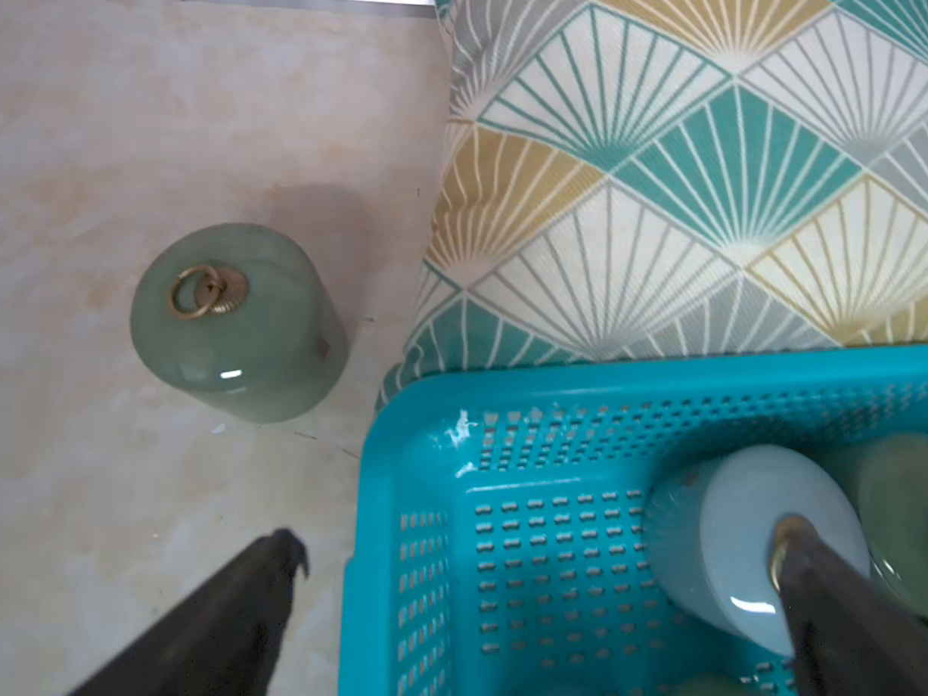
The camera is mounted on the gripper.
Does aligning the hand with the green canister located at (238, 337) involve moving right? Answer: No
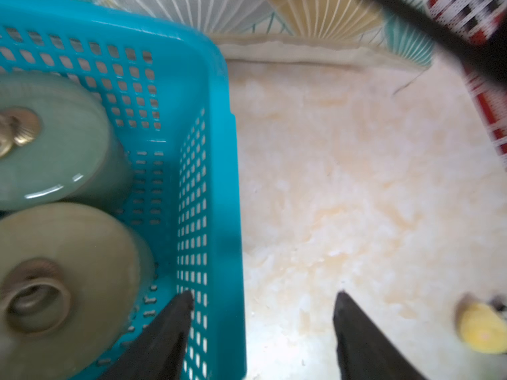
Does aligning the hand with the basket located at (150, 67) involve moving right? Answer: No
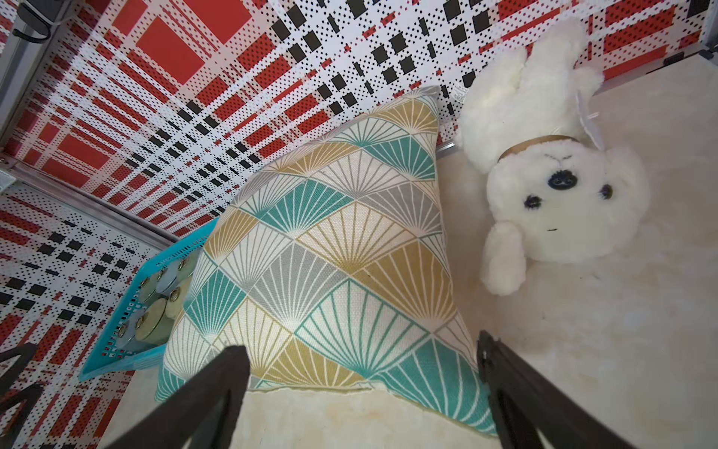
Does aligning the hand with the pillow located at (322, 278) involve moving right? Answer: No
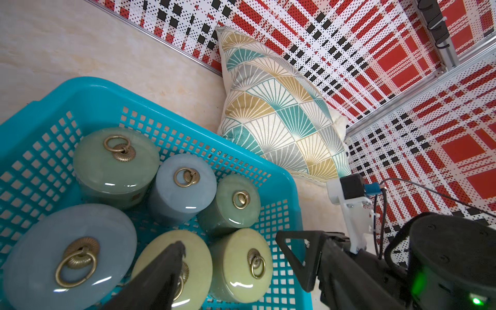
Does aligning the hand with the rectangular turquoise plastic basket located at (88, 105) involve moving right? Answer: No
